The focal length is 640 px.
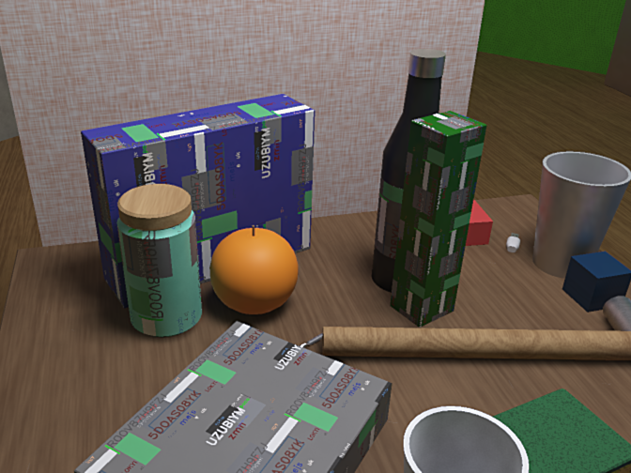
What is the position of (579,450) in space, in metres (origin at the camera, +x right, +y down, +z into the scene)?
(0.173, 0.140, 0.430)

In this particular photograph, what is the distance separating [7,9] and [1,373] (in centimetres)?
46.6

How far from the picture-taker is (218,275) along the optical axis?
57.4 cm

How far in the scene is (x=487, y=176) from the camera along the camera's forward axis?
8.023 feet

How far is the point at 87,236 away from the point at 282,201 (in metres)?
0.41

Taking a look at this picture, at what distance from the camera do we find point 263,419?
0.44 meters

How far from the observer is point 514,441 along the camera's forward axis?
366 millimetres

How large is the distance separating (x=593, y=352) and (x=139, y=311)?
39.0cm

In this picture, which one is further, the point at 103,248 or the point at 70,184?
the point at 70,184

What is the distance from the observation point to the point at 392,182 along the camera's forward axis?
592mm

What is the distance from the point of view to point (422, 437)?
0.38 meters

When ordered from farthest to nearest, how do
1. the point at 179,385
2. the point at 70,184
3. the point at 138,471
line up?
the point at 70,184, the point at 179,385, the point at 138,471

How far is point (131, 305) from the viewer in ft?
1.84

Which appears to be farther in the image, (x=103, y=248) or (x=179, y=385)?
(x=103, y=248)

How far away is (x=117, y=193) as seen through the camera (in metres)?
0.55

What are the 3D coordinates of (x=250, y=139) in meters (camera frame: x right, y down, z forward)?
(-0.062, -0.091, 0.603)

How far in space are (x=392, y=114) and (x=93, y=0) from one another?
1.471 feet
